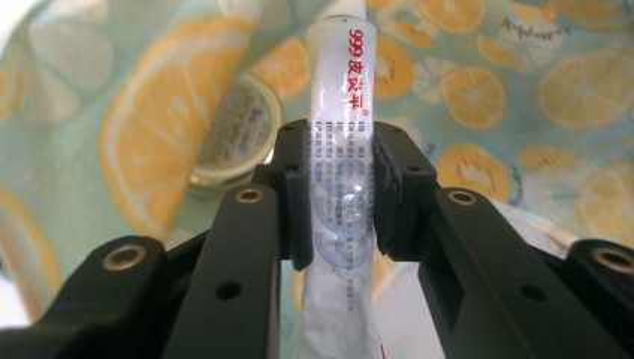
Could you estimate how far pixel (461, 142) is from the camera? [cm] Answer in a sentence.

Seen from the camera, pixel (461, 142) lies at a depth of 20.3 cm.

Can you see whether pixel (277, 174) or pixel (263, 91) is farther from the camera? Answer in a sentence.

Comparing how far pixel (277, 174) and pixel (263, 91) are from the camera, the farther is pixel (263, 91).

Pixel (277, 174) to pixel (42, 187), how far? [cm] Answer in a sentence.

Pixel (277, 174) and pixel (42, 187) sit about 14.8 cm from each other.

